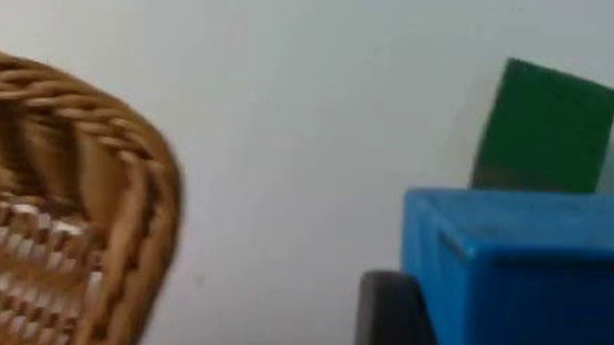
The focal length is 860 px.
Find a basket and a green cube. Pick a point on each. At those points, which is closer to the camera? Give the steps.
Basket: pixel (3, 208), depth ≈ 41.0 cm
Green cube: pixel (545, 126), depth ≈ 36.3 cm
Compare the depths: 36.3 < 41.0
Closer to the camera: green cube
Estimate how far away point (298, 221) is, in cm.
41.2
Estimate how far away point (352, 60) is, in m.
0.442
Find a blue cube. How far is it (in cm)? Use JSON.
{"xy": [573, 299], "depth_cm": 10.1}
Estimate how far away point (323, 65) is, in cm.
44.3
